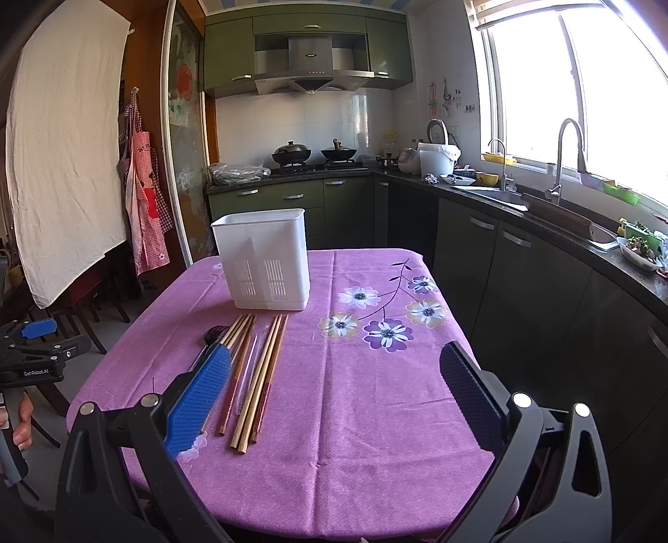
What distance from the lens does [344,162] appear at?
2074 mm

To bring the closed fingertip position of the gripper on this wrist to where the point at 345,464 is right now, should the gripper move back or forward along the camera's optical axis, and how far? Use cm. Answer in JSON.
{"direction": "forward", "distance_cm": 6.6}

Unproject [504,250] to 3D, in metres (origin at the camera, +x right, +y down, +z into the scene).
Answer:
(0.601, -0.087, 0.744)

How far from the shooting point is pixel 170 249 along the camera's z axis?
125.8cm

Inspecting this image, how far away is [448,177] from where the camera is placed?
1.221 meters

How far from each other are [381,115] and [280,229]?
2443mm

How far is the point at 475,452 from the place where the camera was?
0.593 feet

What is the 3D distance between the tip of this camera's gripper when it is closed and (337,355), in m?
0.213

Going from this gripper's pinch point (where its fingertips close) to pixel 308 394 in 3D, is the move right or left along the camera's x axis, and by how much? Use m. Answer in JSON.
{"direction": "left", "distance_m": 0.028}

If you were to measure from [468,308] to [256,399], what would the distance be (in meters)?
1.015

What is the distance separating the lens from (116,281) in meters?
1.777

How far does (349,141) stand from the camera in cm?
222.5

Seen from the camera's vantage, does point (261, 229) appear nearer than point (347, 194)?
Yes

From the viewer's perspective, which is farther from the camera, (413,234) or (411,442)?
(413,234)

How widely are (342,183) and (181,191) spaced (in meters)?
1.159

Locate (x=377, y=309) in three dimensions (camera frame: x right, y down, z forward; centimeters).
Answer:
(7.5, 5.6, 41.7)

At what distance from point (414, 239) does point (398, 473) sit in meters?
1.376

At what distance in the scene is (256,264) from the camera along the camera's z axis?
38.9 cm

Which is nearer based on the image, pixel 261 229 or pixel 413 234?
pixel 261 229

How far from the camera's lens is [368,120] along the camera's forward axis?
217.5 centimetres

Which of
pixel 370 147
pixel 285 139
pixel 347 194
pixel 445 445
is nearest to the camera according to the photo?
pixel 445 445

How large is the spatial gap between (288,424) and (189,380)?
20.3 centimetres

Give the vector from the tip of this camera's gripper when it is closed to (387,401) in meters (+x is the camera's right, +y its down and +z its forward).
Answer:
(0.061, 0.104, 0.130)

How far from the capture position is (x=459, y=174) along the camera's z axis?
1292mm

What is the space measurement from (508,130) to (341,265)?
5.115 feet

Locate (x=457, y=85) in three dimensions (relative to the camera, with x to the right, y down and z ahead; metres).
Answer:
(0.915, -1.385, 1.313)

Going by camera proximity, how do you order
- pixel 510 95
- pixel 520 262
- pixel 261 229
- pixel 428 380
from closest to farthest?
pixel 428 380 < pixel 261 229 < pixel 520 262 < pixel 510 95
